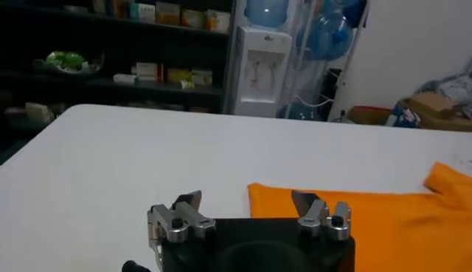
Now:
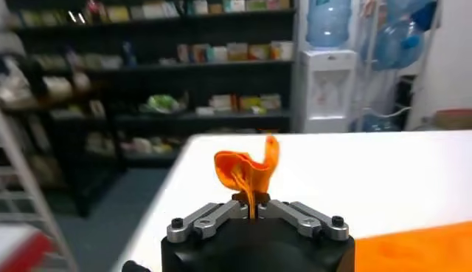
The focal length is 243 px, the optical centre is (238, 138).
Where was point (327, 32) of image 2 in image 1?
[266, 10]
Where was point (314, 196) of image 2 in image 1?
[218, 196]
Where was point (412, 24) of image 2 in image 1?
[344, 18]
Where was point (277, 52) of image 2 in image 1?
[213, 23]
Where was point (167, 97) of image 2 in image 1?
[74, 55]
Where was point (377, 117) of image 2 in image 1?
[305, 105]
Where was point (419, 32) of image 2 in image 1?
[348, 27]
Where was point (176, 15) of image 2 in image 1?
out of view
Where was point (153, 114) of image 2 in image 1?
[51, 74]
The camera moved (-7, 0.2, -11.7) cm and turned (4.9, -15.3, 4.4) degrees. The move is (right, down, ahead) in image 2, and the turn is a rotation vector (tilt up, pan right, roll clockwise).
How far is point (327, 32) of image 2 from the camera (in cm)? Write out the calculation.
Match in image 1: (266, 10)
Lens distortion: small
Without the rotation = (266, 10) rotated by (-4.9, 15.3, -4.4) degrees = (323, 24)
Parallax in y = 24 - 32 = -8 px, too small to triangulate
Estimated depth ≈ 151.2 cm
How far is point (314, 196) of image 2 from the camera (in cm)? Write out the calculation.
Match in image 1: (218, 196)
Lens distortion: small
Without the rotation = (218, 196) rotated by (-4.9, 15.3, -4.4) degrees = (289, 219)
Parallax in x = 289 - 314 = -25 px
Pixels from centre = 289 - 238 = 51 px
Depth = (focal length * move right - pixels from centre * move ahead) / parallax = (243 * (-7) - 51 * (-11.7)) / (-25) = (-1701 - (-596.7)) / (-25) = -1104.3 / (-25) = 44.2 cm
